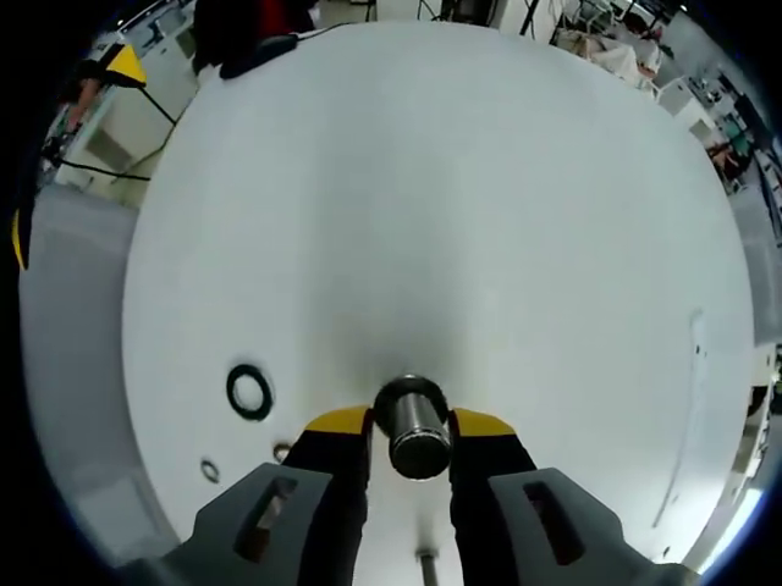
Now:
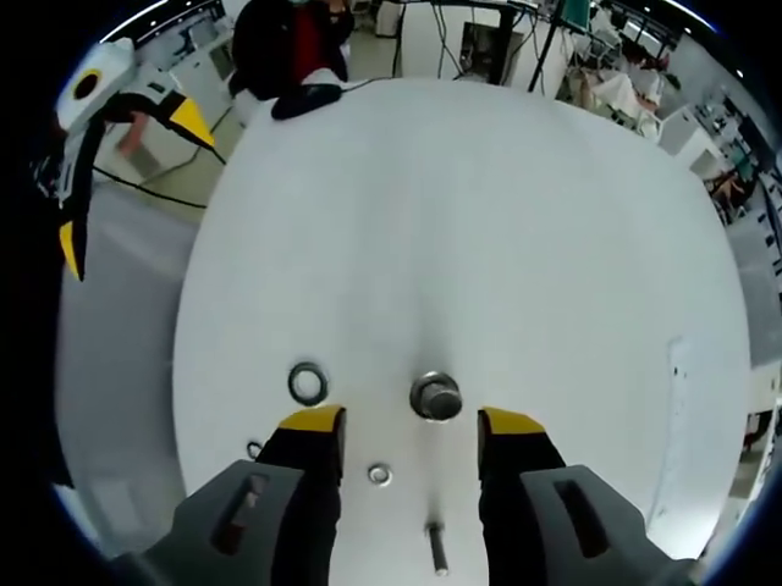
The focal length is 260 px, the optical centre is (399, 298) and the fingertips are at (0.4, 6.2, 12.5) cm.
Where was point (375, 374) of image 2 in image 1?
[331, 378]
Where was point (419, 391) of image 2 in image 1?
[391, 400]
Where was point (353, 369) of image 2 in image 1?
[306, 373]
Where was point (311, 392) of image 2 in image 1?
[253, 401]
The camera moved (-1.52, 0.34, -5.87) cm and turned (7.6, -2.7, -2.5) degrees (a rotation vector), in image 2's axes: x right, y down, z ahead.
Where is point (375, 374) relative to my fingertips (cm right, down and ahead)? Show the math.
In image 1: (331, 378)
Lens distortion: small
Without the rotation = (331, 378) rotated by (-7.6, 2.7, 2.5) degrees = (337, 413)
Disparity in y = 413 - 374 = 39 px
Pixels from centre = 413 - 298 = 115 px
Depth = (focal length * move down - pixels from centre * move ahead) / disparity = (260 * 0.34 - 115 * (-5.87)) / 39 = (88.4 - (-675.05)) / 39 = 763.45 / 39 = 19.6 cm
Right of the camera: about -1.9 cm
Down from the camera: about 5.9 cm
From the fingertips = (right, down, depth) - fingertips = (-1.9, 5.9, 19.6) - (0.4, 6.2, 12.5) = (-2.3, -0.3, 7.1) cm
Would the fingertips close on that exact spot? no
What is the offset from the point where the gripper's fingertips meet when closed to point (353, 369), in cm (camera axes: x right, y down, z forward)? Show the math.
In image 1: (306, 373)
Lens distortion: too large to triangulate
Depth by eye: about 19.0 cm
Right of the camera: about -3.5 cm
Down from the camera: about 5.4 cm
From the fingertips = (right, down, depth) - fingertips = (-3.5, 5.4, 19.0) - (0.4, 6.2, 12.5) = (-3.9, -0.8, 6.5) cm
Would the fingertips close on that exact spot? no
